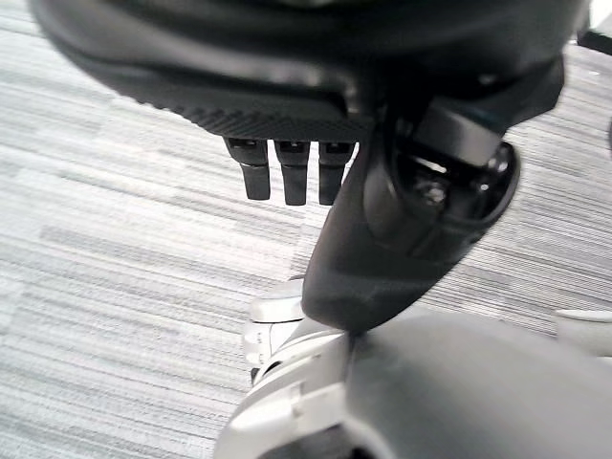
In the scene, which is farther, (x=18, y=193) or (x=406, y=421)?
(x=18, y=193)

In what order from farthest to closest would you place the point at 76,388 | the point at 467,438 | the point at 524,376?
the point at 76,388 > the point at 524,376 > the point at 467,438

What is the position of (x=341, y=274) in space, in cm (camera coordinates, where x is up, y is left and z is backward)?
(-1.1, -0.7, -9.1)

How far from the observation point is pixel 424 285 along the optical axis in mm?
81

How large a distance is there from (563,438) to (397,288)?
60mm

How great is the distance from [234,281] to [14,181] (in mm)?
470

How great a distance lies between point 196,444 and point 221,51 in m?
0.629

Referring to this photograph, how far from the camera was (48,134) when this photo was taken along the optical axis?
57.7cm

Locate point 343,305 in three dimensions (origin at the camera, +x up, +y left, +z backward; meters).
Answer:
(-0.024, -0.009, -0.107)

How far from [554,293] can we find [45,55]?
1200mm

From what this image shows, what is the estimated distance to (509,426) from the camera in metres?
0.080

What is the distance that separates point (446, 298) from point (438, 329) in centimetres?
51.5

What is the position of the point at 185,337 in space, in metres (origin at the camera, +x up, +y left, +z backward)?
(-0.176, 0.245, -0.530)

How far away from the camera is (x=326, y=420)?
91 millimetres

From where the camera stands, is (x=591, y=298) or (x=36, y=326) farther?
(x=591, y=298)

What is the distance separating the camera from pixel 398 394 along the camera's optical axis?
89 millimetres

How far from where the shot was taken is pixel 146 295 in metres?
0.537

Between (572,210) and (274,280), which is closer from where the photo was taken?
(274,280)

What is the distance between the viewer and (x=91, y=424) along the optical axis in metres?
0.492

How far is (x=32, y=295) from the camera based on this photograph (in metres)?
0.519

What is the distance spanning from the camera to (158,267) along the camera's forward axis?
0.548 metres

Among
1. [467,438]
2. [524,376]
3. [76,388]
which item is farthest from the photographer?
[76,388]

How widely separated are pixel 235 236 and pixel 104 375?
0.329m
